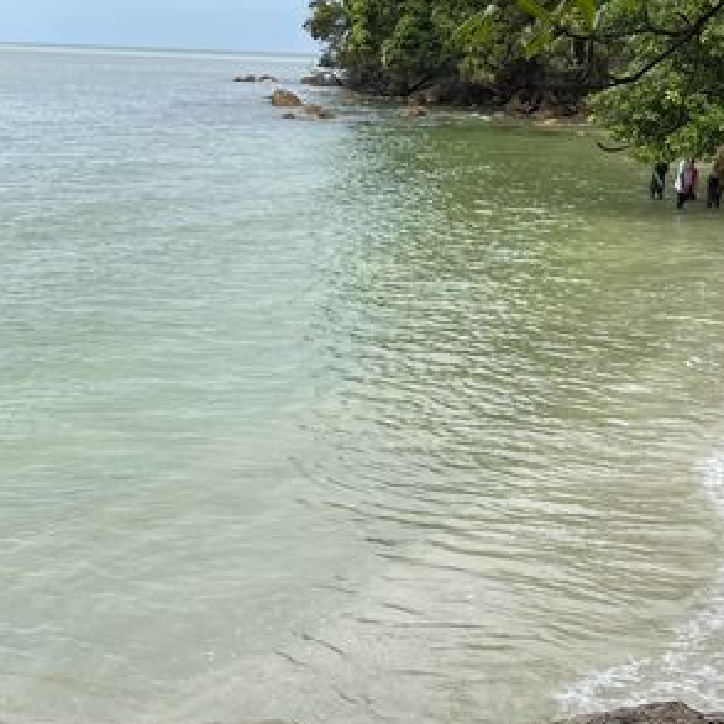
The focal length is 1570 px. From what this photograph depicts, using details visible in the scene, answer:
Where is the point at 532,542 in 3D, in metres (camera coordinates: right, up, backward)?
(1.11, -1.17, -10.13)

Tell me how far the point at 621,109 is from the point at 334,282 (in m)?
9.06

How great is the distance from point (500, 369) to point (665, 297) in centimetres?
494

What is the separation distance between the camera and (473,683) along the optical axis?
25.5 ft

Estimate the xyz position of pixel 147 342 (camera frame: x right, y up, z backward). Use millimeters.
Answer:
(-2458, 219, -18024)

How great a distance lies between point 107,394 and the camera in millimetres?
15256

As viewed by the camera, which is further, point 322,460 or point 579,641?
point 322,460

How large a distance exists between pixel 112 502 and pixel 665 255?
14.4 m

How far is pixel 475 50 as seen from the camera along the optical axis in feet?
14.0

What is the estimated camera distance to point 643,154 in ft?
86.7

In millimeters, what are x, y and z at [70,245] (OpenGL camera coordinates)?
(-4913, 1940, -26691)

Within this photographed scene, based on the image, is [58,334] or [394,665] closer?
[394,665]

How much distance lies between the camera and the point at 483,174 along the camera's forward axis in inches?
1460

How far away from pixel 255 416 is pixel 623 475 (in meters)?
3.79

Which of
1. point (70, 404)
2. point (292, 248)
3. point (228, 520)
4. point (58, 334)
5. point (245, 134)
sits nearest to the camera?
point (228, 520)

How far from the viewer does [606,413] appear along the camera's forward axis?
14.0 metres

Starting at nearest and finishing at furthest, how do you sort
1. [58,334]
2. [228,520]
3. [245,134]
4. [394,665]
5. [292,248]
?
[394,665], [228,520], [58,334], [292,248], [245,134]

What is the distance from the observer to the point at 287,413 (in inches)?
562

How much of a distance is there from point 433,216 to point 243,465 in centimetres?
1768

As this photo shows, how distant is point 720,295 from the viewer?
66.9ft

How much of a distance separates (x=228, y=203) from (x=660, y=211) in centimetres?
890

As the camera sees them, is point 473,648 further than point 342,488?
No

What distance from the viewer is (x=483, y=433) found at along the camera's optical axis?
13357mm
